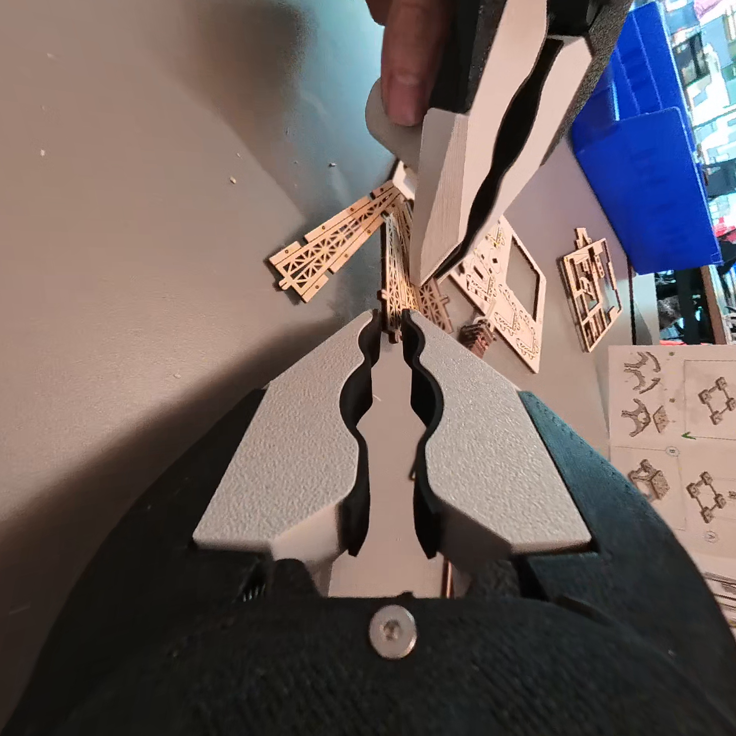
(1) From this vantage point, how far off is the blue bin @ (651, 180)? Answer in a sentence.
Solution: That's 0.449 m.
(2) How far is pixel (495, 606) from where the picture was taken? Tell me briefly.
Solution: Roughly 0.053 m from the viewpoint.
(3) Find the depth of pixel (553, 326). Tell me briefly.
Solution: Estimated at 0.317 m.
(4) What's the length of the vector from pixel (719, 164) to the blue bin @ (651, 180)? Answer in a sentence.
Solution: My estimate is 4.250 m.
